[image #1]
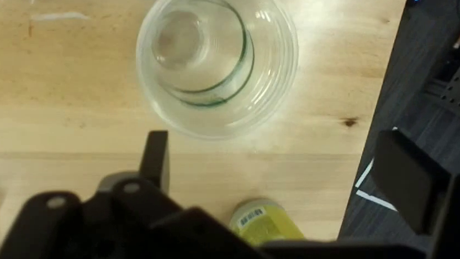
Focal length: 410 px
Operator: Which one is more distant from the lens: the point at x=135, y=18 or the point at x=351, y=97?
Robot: The point at x=351, y=97
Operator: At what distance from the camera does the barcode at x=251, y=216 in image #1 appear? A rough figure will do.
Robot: 0.41 m
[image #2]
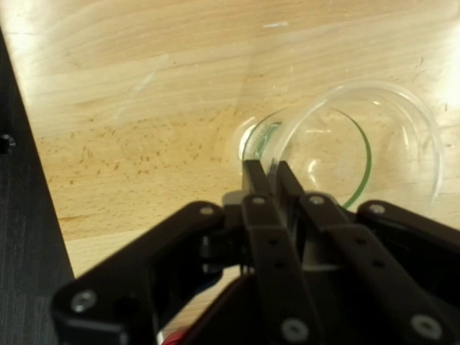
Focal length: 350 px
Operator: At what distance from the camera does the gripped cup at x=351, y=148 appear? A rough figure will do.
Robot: 0.27 m
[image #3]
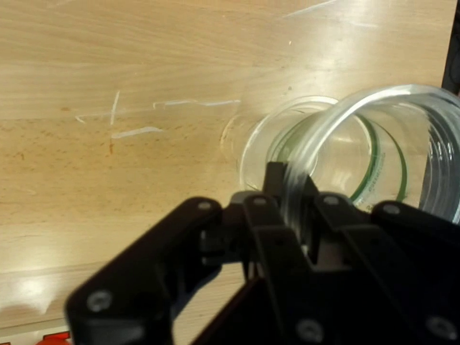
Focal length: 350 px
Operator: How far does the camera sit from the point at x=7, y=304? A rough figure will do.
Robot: 0.30 m
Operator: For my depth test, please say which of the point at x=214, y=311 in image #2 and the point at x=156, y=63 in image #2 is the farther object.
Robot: The point at x=156, y=63 in image #2
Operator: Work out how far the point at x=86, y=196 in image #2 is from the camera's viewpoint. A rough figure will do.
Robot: 0.27 m
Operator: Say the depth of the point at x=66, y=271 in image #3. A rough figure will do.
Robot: 0.31 m
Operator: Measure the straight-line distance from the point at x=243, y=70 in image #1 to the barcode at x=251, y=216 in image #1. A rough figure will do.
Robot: 0.15 m
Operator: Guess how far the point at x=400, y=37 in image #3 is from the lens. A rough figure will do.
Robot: 0.34 m
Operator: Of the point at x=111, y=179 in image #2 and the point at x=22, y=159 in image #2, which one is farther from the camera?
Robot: The point at x=22, y=159 in image #2
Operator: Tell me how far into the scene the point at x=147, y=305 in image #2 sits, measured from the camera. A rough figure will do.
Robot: 0.08 m
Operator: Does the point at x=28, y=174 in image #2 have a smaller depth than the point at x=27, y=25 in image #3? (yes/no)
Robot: No
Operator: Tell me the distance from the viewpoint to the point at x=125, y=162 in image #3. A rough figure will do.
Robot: 0.30 m
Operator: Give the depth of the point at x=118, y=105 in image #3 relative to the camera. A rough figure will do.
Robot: 0.29 m
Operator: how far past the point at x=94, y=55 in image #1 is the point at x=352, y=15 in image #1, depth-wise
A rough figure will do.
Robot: 0.06 m
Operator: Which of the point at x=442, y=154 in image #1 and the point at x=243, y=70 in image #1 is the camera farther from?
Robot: The point at x=442, y=154 in image #1
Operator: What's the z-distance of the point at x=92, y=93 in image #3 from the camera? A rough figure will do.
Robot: 0.28 m
